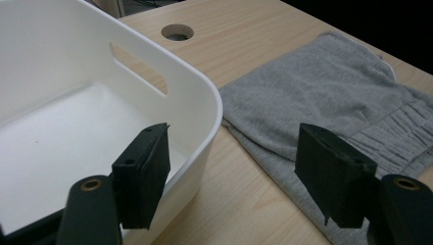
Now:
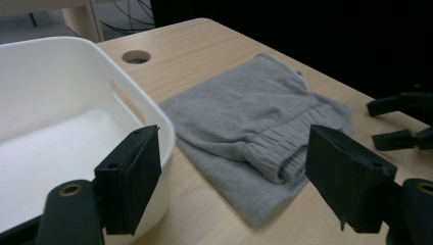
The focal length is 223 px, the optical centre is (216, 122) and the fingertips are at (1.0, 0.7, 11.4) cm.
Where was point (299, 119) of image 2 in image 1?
[391, 119]
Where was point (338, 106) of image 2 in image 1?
[431, 102]
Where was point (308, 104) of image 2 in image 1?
[402, 100]
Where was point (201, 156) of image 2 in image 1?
[274, 161]
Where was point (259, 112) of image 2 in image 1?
[339, 108]
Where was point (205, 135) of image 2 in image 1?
[277, 135]
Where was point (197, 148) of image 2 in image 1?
[269, 151]
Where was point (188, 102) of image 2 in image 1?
[249, 91]
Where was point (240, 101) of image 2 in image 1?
[310, 92]
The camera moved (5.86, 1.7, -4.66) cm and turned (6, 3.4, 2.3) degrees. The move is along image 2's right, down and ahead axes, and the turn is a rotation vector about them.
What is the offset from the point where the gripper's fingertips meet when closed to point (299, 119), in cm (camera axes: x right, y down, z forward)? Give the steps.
In image 1: (391, 119)
Lens distortion: small
Without the rotation = (391, 119) rotated by (-6, -3.4, -2.3) degrees = (371, 136)
Shift in x = 371 - 299 = 72 px
Pixels from centre = 371 - 216 = 155 px
Depth = (focal length · move right - pixels from centre · move ahead) / shift = (223 · 5.86 - 155 · (-4.66)) / 72 = (1306.78 - (-722.3)) / 72 = 2029.08 / 72 = 28.2 cm
Right of the camera = (x - centre x) · depth / focal length = (299 - 216) · 28.2 / 223 = 10.5 cm
Down from the camera = (y - centre y) · depth / focal length = (119 - 122) · 28.2 / 223 = -0.4 cm
Offset = (right, down, depth) - fingertips = (10.5, -0.4, 28.2) - (1.0, 0.7, 11.4) = (9.5, -1.1, 16.8) cm
Would closing now pinch that exact spot? no
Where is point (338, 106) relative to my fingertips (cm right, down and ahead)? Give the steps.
In image 1: (431, 102)
Lens distortion: small
Without the rotation = (431, 102) rotated by (-6, -3.4, -2.3) degrees = (405, 118)
Shift in x = 405 - 338 = 67 px
Pixels from centre = 405 - 216 = 189 px
Depth = (focal length · move right - pixels from centre · move ahead) / shift = (223 · 5.86 - 189 · (-4.66)) / 67 = (1306.78 - (-880.74)) / 67 = 2187.52 / 67 = 32.6 cm
Right of the camera ≈ 18.0 cm
Down from the camera ≈ -2.4 cm
Offset = (right, down, depth) - fingertips = (18.0, -2.4, 32.6) - (1.0, 0.7, 11.4) = (17.0, -3.1, 21.2) cm
Would closing now pinch that exact spot? no
